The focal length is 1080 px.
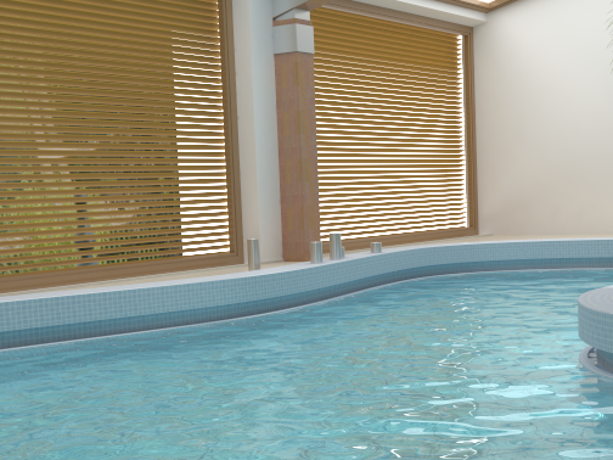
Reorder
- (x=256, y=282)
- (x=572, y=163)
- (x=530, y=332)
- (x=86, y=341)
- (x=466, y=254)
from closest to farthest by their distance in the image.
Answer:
1. (x=530, y=332)
2. (x=86, y=341)
3. (x=256, y=282)
4. (x=466, y=254)
5. (x=572, y=163)

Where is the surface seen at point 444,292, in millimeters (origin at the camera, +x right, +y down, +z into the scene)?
(1307, 592, 10133)

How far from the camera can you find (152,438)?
4535 millimetres

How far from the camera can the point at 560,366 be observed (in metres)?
5.81

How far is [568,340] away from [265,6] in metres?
5.92

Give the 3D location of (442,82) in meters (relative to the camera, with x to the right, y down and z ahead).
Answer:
(1.94, -2.10, 15.39)

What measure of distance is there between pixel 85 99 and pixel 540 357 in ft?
18.0

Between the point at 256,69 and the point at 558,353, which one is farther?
the point at 256,69

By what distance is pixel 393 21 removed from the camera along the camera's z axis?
14.0 meters

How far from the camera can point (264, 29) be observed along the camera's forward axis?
11.4 meters

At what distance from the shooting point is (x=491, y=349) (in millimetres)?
6522

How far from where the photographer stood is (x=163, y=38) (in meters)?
10.8

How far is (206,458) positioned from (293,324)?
4.07 metres

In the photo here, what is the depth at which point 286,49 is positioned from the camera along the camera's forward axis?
37.4 ft

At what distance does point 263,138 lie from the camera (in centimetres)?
1137

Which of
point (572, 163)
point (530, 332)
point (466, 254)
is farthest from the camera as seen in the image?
point (572, 163)

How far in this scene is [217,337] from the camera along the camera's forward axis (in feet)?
25.1

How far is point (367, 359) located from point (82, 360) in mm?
1827

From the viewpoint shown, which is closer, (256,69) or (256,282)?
(256,282)

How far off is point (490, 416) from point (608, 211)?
34.4ft

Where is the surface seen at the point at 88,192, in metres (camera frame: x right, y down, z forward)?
(-2.00, -0.34, 10.09)

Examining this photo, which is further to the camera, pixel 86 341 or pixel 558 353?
pixel 86 341

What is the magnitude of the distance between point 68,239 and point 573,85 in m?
7.85
